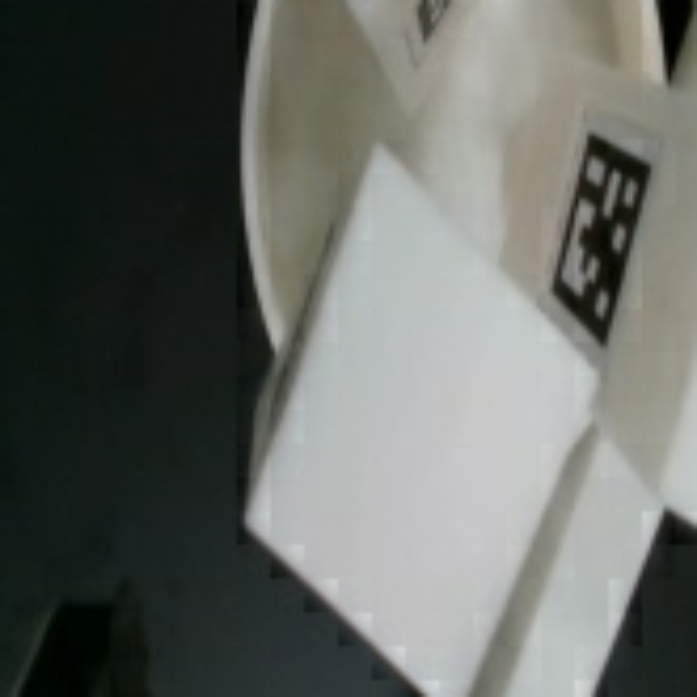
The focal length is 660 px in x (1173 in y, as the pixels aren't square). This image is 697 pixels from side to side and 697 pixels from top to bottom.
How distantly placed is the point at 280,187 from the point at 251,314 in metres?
0.028

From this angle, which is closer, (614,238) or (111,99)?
(614,238)

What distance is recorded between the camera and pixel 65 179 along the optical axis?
0.188 m

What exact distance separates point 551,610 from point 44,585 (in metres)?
0.147

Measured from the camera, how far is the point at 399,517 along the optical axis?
0.288 ft

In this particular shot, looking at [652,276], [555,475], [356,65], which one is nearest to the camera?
[555,475]

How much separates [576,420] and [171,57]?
134 millimetres

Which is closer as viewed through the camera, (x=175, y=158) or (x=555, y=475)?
(x=555, y=475)

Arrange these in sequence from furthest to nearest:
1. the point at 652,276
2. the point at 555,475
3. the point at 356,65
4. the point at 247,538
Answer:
the point at 247,538, the point at 356,65, the point at 652,276, the point at 555,475

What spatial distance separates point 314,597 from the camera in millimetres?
205

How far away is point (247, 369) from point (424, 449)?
0.115 m

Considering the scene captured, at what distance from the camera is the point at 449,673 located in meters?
0.091

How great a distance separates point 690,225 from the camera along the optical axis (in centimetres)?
10.2

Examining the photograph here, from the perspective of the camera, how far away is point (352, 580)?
0.090 metres

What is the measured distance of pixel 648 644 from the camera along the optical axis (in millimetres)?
204

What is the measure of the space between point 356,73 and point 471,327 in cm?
10.0

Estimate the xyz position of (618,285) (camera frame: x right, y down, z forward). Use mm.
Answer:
(48, -6, 117)

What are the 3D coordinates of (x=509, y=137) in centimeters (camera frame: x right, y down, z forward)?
(4.3, -3.2, 17.7)

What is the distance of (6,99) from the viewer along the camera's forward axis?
18.6 centimetres

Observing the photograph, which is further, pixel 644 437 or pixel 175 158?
pixel 175 158

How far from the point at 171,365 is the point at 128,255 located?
2.1 centimetres

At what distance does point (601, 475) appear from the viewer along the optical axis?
0.163 metres

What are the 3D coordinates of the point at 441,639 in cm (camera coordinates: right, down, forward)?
(1.3, 2.2, 9.0)
